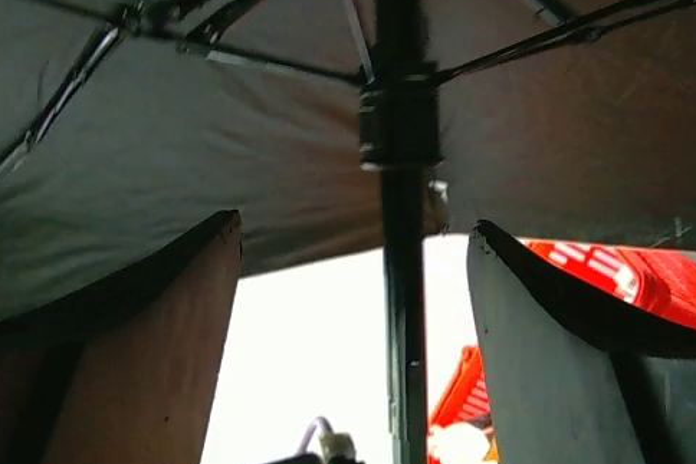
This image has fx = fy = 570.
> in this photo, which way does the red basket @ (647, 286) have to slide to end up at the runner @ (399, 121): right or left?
Left.
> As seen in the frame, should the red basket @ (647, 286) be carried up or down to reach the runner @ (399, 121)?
Up.
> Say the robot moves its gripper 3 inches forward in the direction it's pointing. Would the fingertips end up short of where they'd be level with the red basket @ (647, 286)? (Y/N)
Y.
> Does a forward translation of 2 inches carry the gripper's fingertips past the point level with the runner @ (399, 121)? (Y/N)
Y.
